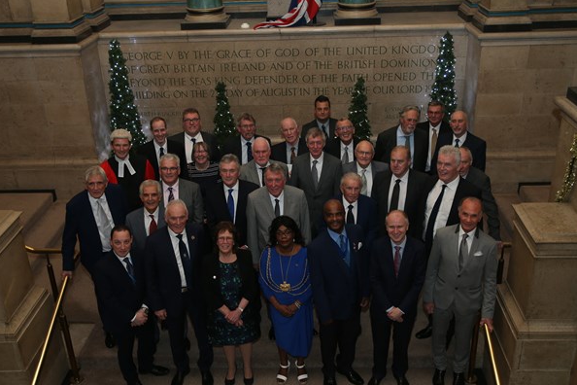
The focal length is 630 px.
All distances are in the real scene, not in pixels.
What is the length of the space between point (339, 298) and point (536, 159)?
19.3 ft

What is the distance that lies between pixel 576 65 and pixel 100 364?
26.6ft

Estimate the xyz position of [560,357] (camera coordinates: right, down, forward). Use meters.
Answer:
(2.51, 1.52, 5.83)

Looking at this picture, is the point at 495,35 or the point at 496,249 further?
the point at 495,35

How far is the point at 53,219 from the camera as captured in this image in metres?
9.83

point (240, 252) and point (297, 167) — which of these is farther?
point (297, 167)

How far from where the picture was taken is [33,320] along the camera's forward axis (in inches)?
245

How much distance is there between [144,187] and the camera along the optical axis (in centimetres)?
604

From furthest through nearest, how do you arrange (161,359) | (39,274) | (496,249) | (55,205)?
(55,205) > (39,274) > (161,359) > (496,249)

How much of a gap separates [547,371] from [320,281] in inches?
91.8

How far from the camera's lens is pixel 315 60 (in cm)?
1074

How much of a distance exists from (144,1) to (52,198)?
4.05 meters

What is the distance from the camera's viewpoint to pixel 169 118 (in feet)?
36.8

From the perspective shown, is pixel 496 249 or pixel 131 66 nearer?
pixel 496 249

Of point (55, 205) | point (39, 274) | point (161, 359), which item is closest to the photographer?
point (161, 359)

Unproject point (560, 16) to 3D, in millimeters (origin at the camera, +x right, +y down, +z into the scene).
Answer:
(4306, -2796, 10035)

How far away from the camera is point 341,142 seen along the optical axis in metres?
7.64

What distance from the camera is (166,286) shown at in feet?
19.2

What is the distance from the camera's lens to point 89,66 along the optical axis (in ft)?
34.1

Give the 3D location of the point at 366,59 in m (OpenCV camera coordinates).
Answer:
(1.32, -2.24, 10.72)

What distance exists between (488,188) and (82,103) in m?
6.68

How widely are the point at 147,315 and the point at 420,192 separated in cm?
289

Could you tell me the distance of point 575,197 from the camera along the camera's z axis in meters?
5.97
